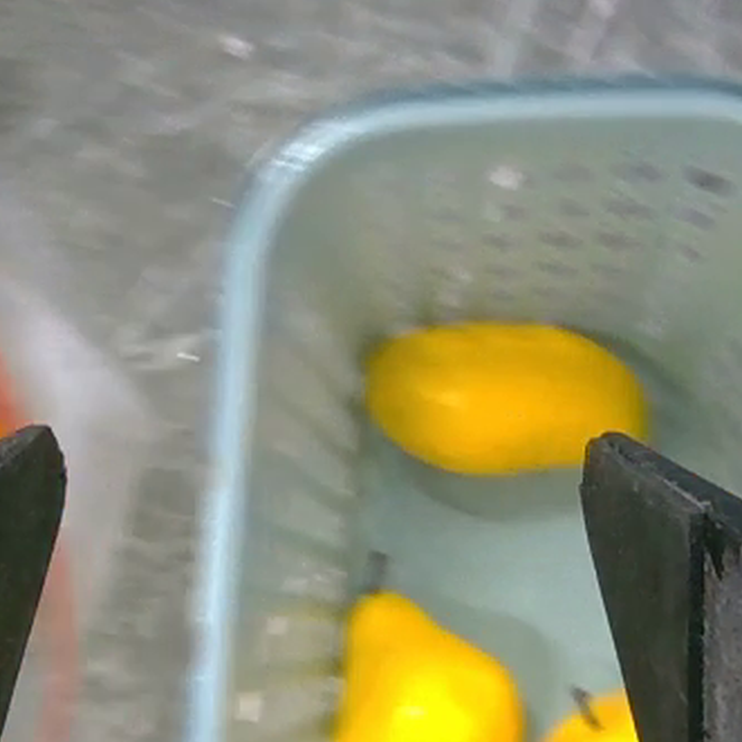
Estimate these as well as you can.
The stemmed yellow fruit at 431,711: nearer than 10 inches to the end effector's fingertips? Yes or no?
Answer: Yes.
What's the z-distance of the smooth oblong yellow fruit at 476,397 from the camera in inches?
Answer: 14.3
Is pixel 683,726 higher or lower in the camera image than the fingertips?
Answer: Lower.
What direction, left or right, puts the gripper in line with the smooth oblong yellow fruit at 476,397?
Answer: right
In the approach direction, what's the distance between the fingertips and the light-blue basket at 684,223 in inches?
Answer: 5.9
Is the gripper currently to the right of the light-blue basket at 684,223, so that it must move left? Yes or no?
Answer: No.
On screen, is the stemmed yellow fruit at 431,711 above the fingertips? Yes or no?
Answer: No.
